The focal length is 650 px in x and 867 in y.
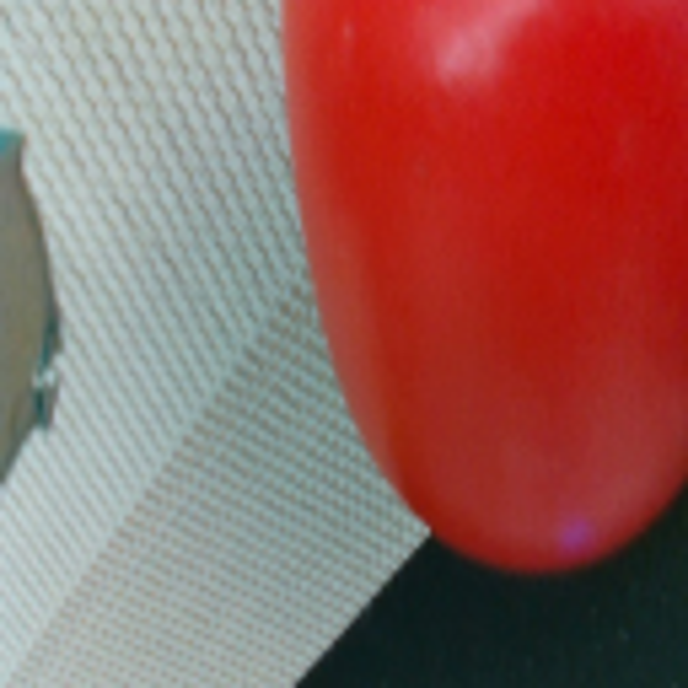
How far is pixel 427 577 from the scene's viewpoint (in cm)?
11.9

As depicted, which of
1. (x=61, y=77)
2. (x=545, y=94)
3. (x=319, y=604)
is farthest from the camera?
(x=319, y=604)

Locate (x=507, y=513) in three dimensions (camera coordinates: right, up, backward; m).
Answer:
(0.015, -0.011, -0.062)

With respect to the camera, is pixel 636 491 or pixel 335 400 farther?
pixel 335 400

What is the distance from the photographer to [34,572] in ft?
0.402

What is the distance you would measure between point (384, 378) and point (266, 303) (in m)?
0.043

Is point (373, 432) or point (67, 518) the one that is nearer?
point (373, 432)

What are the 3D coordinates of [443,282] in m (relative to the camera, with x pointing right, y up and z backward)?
(0.008, 0.004, -0.053)

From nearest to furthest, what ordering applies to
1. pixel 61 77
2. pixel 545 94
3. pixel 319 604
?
pixel 545 94, pixel 61 77, pixel 319 604

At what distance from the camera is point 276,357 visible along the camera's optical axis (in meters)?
0.103

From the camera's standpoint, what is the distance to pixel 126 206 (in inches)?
3.74

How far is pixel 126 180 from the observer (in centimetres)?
9.3

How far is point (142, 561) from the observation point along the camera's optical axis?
0.394 feet

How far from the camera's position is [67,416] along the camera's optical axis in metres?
0.109

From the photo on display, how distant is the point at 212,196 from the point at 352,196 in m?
0.044

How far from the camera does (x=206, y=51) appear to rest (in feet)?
0.283

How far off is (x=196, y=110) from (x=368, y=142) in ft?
0.148

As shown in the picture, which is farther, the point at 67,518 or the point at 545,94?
the point at 67,518

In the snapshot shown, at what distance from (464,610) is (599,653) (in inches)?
1.01

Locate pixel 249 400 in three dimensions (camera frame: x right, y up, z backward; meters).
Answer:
(-0.015, -0.006, -0.106)

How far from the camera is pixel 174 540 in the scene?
11.8cm
